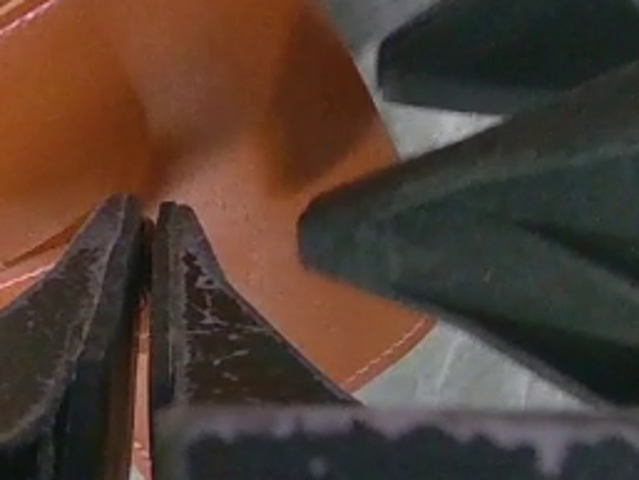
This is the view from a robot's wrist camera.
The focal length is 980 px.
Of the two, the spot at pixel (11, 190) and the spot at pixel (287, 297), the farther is the spot at pixel (287, 297).
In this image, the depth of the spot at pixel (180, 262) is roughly 123 millimetres.
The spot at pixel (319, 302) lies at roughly 189 millimetres from the camera.
